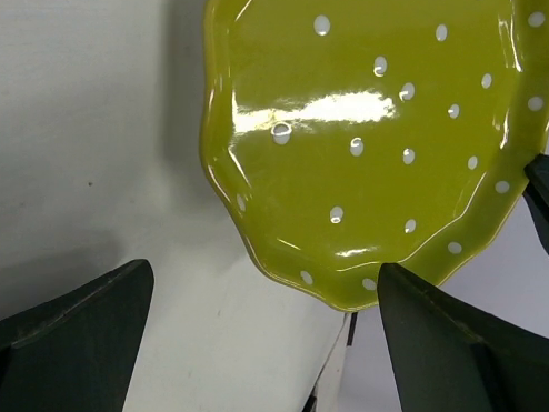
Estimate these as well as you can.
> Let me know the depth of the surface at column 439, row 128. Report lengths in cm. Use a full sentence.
The depth of the surface at column 439, row 128 is 20.9 centimeters.
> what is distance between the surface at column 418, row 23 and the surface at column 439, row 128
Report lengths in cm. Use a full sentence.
In the real scene, the surface at column 418, row 23 and the surface at column 439, row 128 are separated by 5.0 centimeters, point to point.
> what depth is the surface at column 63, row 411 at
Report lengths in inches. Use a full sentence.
The distance between the lens and the surface at column 63, row 411 is 3.5 inches.
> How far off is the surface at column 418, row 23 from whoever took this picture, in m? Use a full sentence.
The distance from the camera to the surface at column 418, row 23 is 0.183 meters.
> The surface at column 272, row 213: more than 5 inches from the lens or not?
Yes.
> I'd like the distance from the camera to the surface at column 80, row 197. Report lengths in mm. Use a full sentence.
The surface at column 80, row 197 sits 130 millimeters from the camera.
